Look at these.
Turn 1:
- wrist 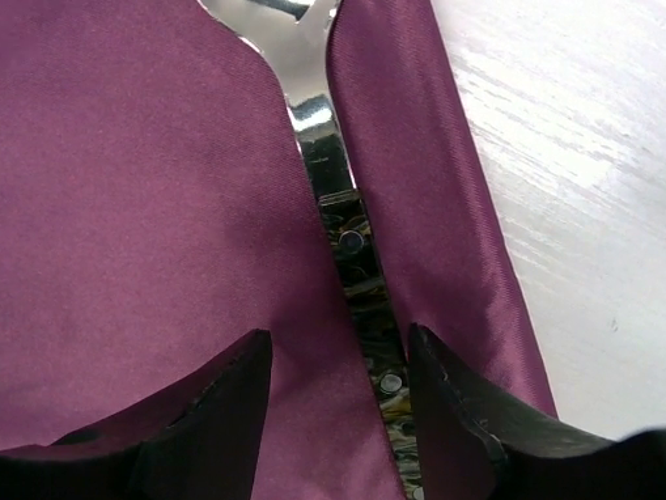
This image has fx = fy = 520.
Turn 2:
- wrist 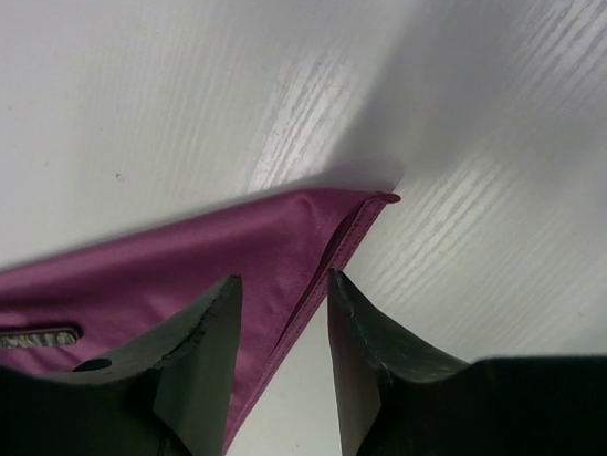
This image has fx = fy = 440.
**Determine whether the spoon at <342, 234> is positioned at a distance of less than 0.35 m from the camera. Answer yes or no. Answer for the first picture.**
Yes.

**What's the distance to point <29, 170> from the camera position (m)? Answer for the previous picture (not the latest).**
0.143

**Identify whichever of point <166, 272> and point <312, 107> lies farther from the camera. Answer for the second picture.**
point <166, 272>

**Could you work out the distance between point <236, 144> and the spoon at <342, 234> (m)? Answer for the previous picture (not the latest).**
0.036

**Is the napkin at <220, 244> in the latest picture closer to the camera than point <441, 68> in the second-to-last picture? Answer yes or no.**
No.

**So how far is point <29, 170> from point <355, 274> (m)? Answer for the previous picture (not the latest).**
0.092

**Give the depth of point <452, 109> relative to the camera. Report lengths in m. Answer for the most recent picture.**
0.162

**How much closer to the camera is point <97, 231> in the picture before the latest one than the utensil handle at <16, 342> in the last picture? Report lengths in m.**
0.158

